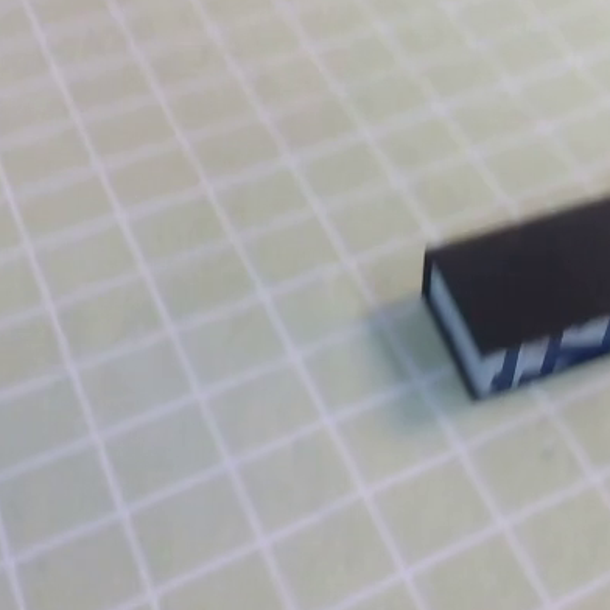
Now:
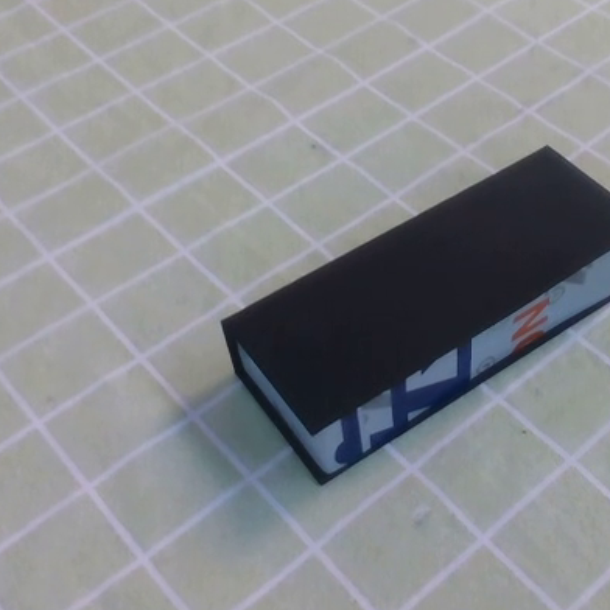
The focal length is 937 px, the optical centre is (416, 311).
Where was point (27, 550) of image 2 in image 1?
[242, 392]
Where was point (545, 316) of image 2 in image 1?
out of view
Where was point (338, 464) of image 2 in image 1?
[491, 388]
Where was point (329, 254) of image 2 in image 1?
[515, 211]
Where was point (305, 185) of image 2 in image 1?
[507, 145]
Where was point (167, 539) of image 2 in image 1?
[348, 412]
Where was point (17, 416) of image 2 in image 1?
[249, 285]
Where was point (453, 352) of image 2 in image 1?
[606, 317]
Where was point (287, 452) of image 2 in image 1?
[450, 368]
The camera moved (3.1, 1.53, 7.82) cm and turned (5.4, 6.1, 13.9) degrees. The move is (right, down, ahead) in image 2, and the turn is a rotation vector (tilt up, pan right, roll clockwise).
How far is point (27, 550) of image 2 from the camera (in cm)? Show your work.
Match in image 1: (242, 392)
Lens distortion: small
With the camera's turn undone = (242, 392) rotated by (-5.4, -6.1, -13.9) degrees = (171, 538)
Shift in x = 171 - 27 = 144 px
Pixels from centre = 171 - 416 = -245 px
Depth = (focal length * move right - pixels from centre * move ahead) / shift = (937 * 3.1 - (-245) * 7.82) / 144 = (2904.7 - (-1915.9)) / 144 = 4820.6 / 144 = 33.5 cm
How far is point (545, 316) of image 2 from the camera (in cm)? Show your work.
Match in image 1: out of view, so can't triangulate
Depth by eye ≈ 38.7 cm
